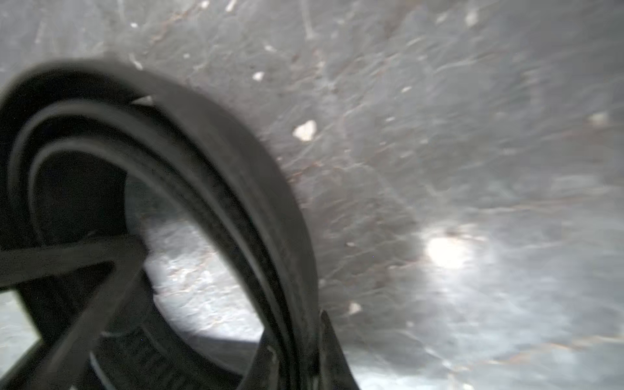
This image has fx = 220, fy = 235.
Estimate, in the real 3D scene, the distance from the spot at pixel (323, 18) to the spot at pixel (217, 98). It comes to 5.0 cm.
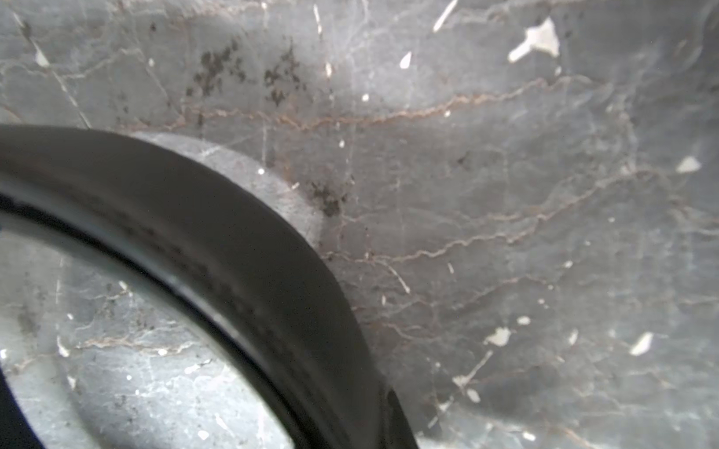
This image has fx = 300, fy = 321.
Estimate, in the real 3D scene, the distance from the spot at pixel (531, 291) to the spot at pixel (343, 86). It comes to 7.3 cm.
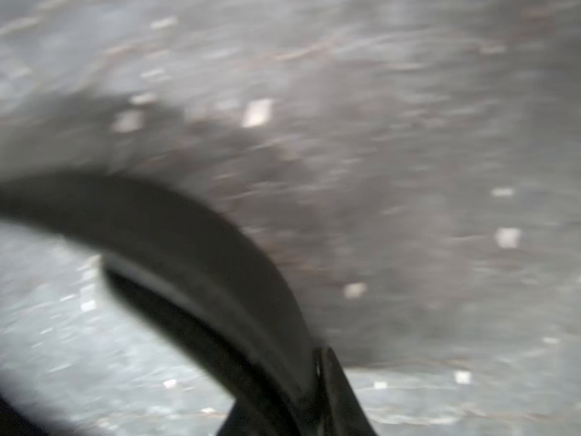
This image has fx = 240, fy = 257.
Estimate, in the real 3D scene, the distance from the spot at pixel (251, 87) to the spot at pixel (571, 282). It comes to 11.8 cm.
